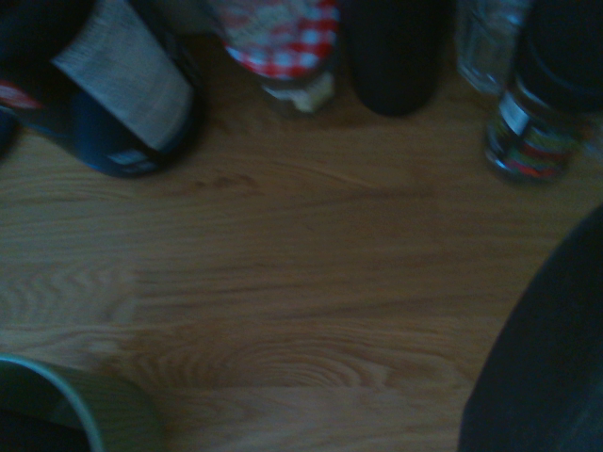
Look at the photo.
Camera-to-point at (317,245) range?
About 17.9 inches.

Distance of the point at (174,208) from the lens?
Around 18.7 inches.

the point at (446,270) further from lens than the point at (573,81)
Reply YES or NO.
YES

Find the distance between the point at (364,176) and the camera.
18.1 inches or so.

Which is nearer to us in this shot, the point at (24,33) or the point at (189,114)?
The point at (24,33) is nearer.

